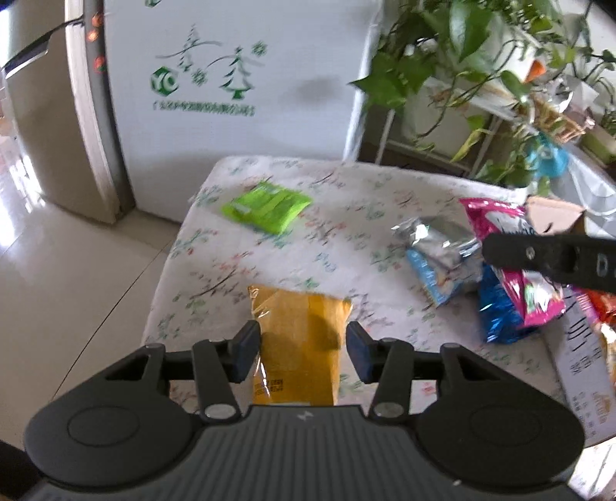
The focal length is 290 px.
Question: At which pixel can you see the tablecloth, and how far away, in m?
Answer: (346, 185), 0.375 meters

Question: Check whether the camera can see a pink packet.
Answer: Yes

